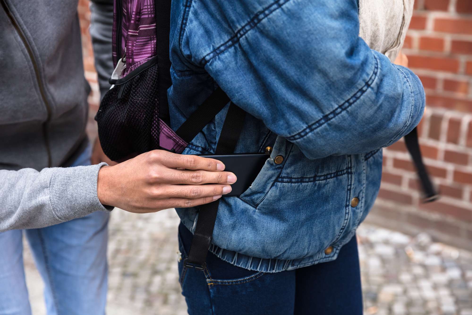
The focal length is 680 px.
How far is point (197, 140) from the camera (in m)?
0.946
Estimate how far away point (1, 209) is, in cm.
96.2
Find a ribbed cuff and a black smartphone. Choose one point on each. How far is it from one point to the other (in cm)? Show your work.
Ribbed cuff: at (75, 192), depth ≈ 95.3 cm
Black smartphone: at (242, 168), depth ≈ 93.7 cm
Offset in the image plane ≈ 23.4 cm
Depth offset = 95.3 − 93.7 = 1.6 cm
Distance = √(offset in the image plane² + depth offset²) = √(23.4² + 1.6²) = 23.5 cm
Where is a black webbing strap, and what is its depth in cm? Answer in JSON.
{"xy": [212, 207], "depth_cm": 95.2}
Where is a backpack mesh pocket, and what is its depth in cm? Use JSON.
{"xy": [130, 114], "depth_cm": 94.6}
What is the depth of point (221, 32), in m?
0.834
